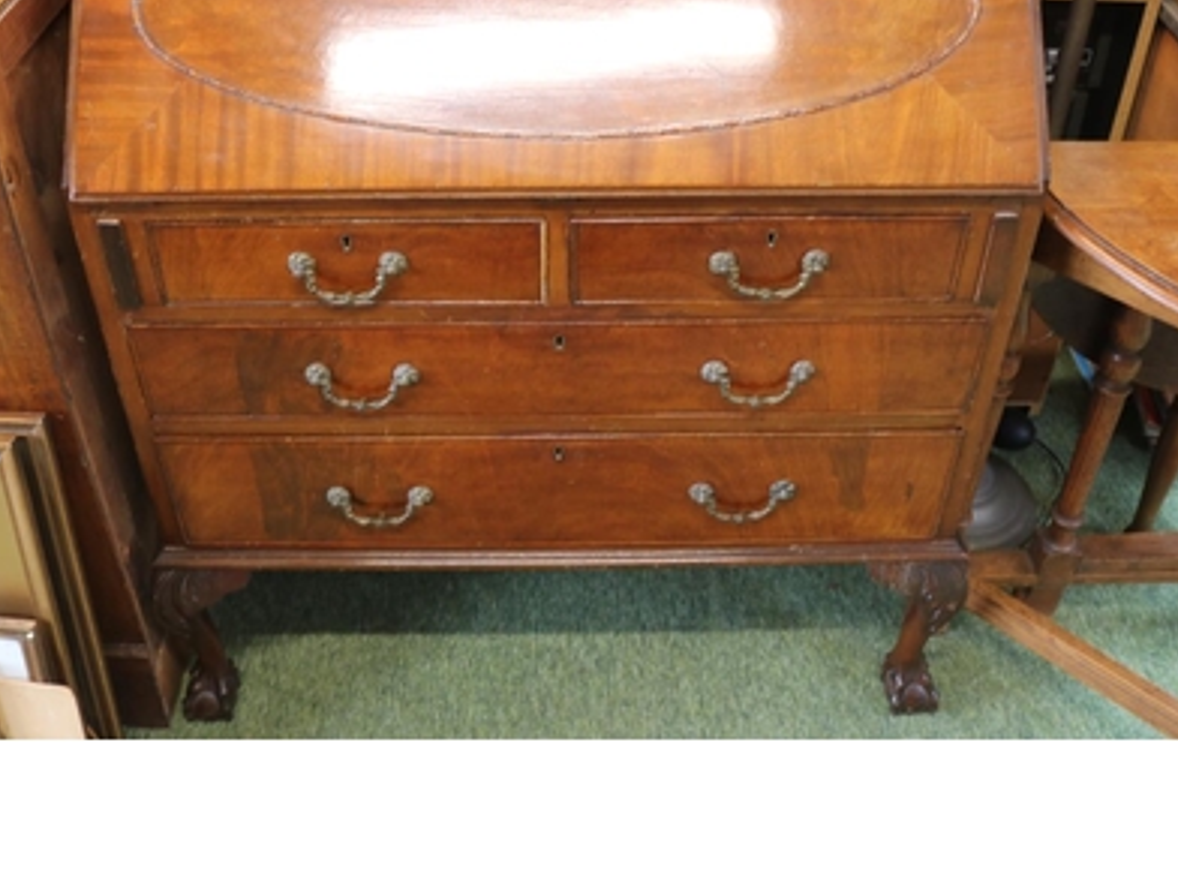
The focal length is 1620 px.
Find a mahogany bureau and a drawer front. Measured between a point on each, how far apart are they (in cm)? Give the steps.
Mahogany bureau: pixel (557, 166), depth ≈ 144.6 cm
Drawer front: pixel (563, 368), depth ≈ 157.8 cm
Difference across the image ≈ 19.0 cm
Depth difference = 157.8 − 144.6 = 13.2 cm
Straight-line distance = √(difference across the image² + depth difference²) = √(19.0² + 13.2²) = 23.1 cm
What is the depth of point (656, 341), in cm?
156.2
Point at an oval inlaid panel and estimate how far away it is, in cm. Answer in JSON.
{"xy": [557, 4], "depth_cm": 150.1}
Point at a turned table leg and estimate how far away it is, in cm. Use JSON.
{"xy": [1086, 458], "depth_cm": 178.9}
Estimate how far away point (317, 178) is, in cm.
144.4
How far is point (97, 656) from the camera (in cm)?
175.1
